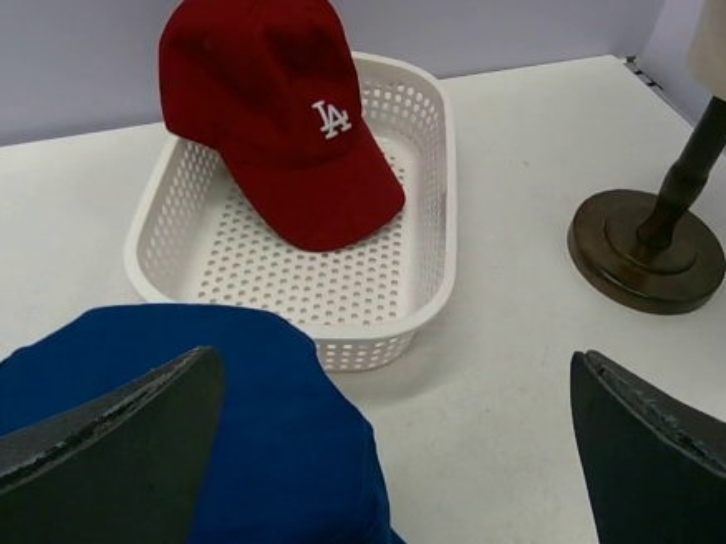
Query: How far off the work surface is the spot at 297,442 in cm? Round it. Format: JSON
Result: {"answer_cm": 23}
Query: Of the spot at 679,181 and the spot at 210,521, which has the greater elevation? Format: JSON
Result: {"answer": "spot at 210,521"}
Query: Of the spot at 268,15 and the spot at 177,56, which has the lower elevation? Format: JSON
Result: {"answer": "spot at 177,56"}
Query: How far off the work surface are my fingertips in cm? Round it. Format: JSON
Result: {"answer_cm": 32}
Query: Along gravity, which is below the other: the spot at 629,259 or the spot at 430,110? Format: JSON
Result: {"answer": "spot at 629,259"}
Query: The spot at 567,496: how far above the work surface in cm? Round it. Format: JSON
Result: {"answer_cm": 0}
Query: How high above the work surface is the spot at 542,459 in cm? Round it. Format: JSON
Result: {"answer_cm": 0}
